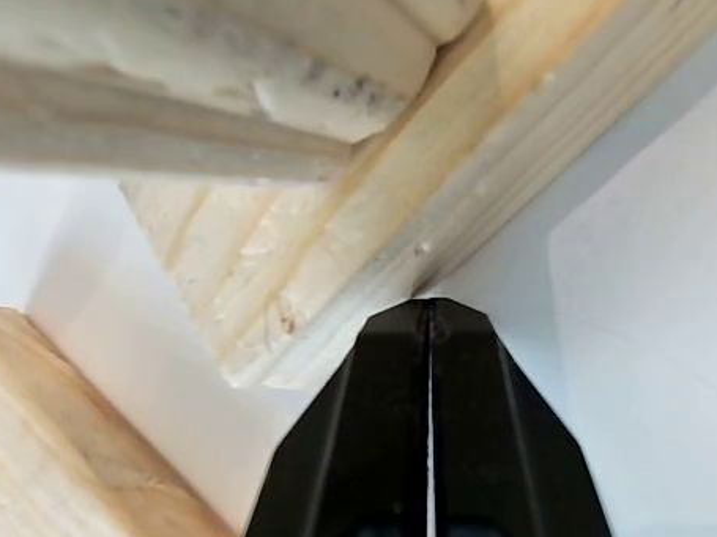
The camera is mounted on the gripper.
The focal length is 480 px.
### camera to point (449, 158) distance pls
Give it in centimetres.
6.9cm.

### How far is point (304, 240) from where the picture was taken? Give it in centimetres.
8.8cm.

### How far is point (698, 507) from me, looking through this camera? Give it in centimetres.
7.3cm.

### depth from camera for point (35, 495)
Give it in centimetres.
13.6cm.

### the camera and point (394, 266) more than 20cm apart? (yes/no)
No.

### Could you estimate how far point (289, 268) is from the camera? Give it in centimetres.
9.0cm.

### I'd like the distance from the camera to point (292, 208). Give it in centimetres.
8.9cm.

